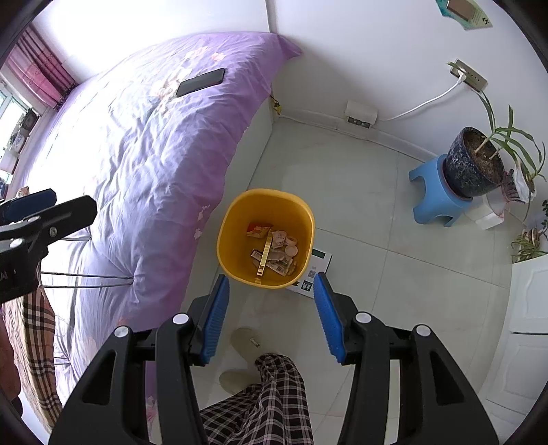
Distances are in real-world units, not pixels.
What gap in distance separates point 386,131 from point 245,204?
2.628 feet

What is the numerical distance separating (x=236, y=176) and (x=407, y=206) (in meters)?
0.762

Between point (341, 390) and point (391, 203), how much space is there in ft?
2.798

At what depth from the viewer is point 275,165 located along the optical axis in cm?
94.4

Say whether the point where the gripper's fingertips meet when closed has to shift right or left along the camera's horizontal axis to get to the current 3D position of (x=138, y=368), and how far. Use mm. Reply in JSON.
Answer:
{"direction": "left", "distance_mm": 56}

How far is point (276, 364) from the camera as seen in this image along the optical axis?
564 mm

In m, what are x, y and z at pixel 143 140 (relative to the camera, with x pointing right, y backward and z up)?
(-0.352, -0.459, 0.231)

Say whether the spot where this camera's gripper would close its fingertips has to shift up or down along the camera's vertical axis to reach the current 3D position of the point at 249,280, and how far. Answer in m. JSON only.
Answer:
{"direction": "down", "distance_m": 0.093}

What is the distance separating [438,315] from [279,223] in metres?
0.852

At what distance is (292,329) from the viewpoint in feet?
2.451

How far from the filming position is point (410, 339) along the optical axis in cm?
6.6

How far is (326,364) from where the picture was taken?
0.690 metres

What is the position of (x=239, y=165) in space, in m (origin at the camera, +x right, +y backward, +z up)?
(-0.126, -0.767, 0.225)

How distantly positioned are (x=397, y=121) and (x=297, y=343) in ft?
3.423

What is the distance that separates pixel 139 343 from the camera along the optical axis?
0.065 meters

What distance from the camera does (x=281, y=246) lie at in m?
0.669

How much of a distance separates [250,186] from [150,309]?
67.4 cm

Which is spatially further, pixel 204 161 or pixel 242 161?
pixel 242 161

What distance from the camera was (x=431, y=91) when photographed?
512mm

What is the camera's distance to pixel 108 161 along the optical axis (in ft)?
1.589

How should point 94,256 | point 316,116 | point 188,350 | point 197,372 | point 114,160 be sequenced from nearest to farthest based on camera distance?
point 188,350 → point 94,256 → point 114,160 → point 197,372 → point 316,116

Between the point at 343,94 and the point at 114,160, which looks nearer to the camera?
the point at 114,160

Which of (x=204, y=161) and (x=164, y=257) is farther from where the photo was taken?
(x=204, y=161)

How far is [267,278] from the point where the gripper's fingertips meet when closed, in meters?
0.535

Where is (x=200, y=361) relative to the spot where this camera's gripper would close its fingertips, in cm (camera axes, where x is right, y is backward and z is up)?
(-2.9, 6.4, -1.6)

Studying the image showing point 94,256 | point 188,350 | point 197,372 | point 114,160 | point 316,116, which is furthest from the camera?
point 316,116

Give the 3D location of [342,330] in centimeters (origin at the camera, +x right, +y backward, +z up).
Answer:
(2.9, -7.7, -4.4)
